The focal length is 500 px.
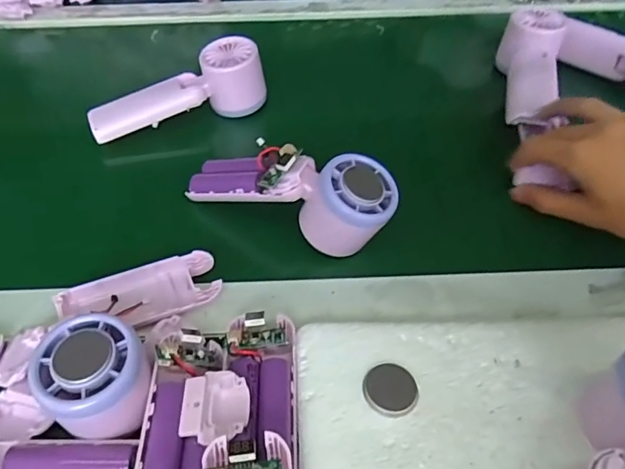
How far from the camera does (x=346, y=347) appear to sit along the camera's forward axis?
1.000 ft

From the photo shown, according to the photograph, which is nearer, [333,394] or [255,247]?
[333,394]

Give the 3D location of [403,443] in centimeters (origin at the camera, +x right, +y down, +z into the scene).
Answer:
(4.8, 11.2, 26.9)

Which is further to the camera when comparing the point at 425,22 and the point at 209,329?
the point at 425,22

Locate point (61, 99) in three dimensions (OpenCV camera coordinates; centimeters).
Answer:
(-39.7, -21.3, 76.6)

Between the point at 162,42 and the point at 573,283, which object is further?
the point at 162,42

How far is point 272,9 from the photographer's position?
0.612 m

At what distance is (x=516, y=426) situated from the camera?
278 mm

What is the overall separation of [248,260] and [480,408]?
0.210m

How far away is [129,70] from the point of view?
0.716 meters

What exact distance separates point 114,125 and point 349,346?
0.290 meters

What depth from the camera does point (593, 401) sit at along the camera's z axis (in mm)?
288

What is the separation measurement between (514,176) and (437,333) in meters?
0.166

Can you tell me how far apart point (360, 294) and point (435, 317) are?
0.052 metres

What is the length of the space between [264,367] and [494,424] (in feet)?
0.428

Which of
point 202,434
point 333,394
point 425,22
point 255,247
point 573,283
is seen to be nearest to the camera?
point 202,434

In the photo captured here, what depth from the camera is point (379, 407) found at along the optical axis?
0.281 m

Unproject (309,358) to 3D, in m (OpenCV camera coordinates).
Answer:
(-0.002, 0.074, 0.299)

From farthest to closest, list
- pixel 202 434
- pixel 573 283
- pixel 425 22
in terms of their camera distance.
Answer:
pixel 425 22, pixel 573 283, pixel 202 434

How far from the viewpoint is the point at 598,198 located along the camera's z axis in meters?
0.341

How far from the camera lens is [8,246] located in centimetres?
75.4

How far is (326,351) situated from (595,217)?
0.211 meters

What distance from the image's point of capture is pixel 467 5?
621 mm
